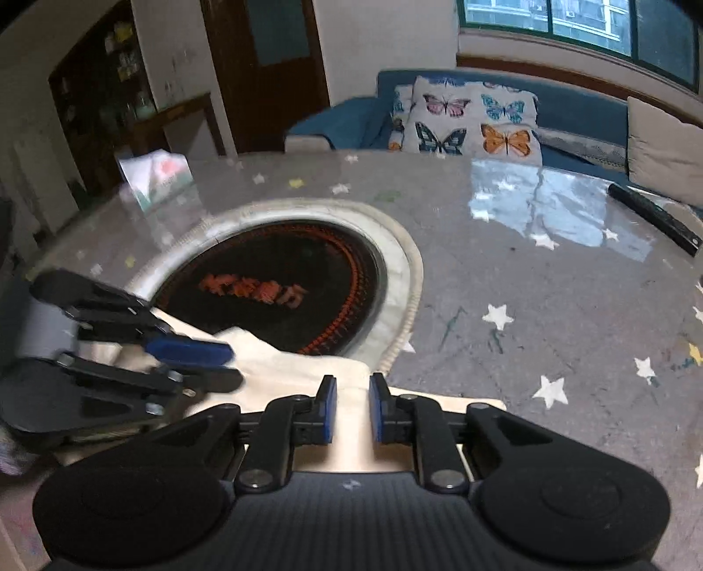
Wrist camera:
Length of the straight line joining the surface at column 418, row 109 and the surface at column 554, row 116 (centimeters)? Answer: 72.7
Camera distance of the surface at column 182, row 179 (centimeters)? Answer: 50.1
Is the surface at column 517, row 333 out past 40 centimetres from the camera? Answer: No
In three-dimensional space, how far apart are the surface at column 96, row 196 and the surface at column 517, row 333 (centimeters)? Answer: 489.2
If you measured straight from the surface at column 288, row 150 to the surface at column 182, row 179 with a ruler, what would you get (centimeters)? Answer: 79.6
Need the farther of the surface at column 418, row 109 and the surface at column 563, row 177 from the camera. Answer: surface at column 418, row 109
